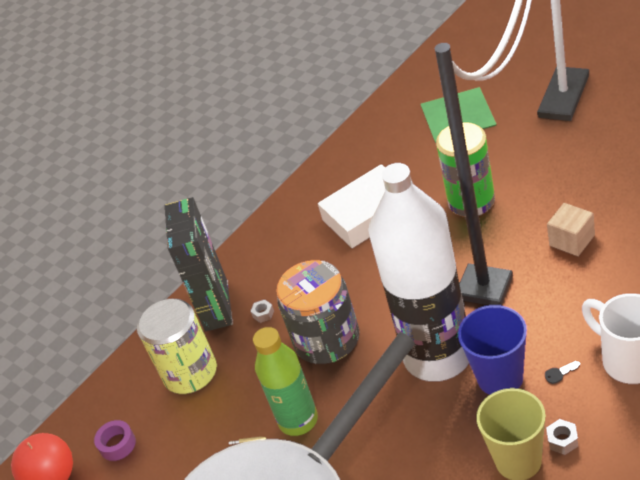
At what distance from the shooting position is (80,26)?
3923 mm

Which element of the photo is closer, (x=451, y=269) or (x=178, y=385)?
(x=451, y=269)

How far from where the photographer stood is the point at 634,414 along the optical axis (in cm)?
133.6

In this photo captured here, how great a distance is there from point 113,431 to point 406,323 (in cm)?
40.7

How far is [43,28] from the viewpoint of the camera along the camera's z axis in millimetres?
3966

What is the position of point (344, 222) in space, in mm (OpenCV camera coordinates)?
(34, -24, 1608)

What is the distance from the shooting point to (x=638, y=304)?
4.462ft

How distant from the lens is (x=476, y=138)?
1.538m

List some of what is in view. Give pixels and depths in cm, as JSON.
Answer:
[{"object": "cup", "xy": [495, 339], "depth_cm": 140.7}, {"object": "box", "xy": [354, 207], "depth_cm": 162.5}]

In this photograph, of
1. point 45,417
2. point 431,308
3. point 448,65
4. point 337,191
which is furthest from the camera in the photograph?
point 45,417

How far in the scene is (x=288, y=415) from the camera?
138.9 cm

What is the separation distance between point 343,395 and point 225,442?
0.514 ft

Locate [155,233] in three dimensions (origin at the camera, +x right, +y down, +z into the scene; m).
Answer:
(-0.441, -0.017, 3.117)

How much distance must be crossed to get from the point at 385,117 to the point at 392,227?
1.856 ft

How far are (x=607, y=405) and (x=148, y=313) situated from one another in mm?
570

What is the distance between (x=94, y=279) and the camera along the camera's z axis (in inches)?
119.85

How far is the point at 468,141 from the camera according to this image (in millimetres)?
1538

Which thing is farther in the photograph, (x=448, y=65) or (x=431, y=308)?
(x=431, y=308)
